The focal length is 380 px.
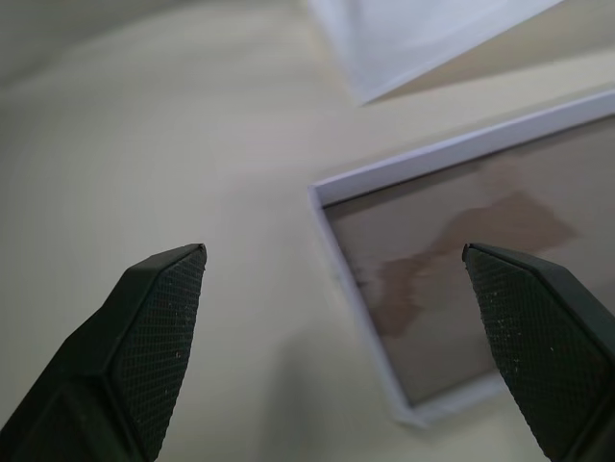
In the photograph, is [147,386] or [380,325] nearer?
[147,386]

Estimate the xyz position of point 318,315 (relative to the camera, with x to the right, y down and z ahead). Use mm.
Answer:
(6, 30, 136)

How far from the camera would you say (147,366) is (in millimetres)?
65

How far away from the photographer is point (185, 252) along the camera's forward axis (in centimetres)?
8.9

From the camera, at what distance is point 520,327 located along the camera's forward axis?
0.08 meters

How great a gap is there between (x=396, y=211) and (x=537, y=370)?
9.4cm

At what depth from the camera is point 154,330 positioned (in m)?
0.07

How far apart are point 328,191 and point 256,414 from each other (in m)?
0.09

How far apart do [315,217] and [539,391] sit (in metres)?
0.10

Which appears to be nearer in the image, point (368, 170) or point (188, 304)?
point (188, 304)

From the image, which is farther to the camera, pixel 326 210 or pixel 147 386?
pixel 326 210

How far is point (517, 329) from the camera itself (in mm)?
77

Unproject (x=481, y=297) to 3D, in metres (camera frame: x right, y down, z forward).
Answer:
(0.045, 0.017, 0.095)

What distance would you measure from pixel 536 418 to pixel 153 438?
0.233 ft

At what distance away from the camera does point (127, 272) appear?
0.07m

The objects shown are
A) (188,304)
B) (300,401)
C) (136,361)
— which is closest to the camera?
(136,361)

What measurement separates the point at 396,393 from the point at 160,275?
8.6 centimetres

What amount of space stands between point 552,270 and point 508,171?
11.4 cm

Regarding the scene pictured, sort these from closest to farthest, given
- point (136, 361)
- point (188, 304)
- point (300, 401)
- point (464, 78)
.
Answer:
point (136, 361) < point (188, 304) < point (300, 401) < point (464, 78)

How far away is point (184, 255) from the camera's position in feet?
0.29

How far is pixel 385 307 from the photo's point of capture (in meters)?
0.14

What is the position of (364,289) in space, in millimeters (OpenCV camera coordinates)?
(23, 22, 140)

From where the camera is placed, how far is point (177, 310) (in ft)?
0.26
